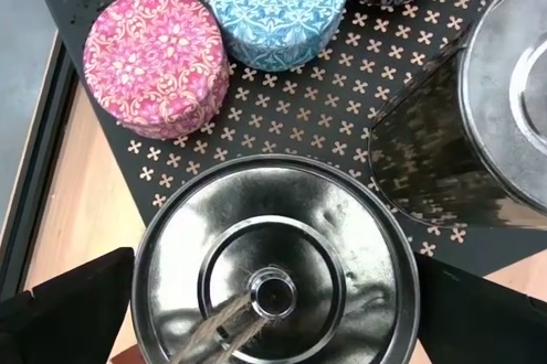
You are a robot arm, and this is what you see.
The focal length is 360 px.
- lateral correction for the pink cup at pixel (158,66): Left.
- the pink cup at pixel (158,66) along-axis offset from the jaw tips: 65 mm.
